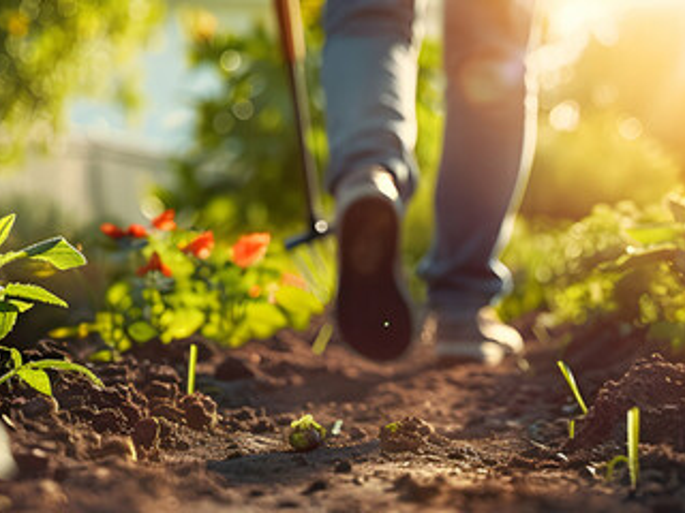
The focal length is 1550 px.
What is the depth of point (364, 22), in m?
2.209
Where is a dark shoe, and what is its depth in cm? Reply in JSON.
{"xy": [371, 268], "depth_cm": 203.7}
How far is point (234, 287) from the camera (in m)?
2.369
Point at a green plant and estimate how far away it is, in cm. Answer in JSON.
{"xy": [193, 289], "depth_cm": 230.3}
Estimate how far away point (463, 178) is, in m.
2.450
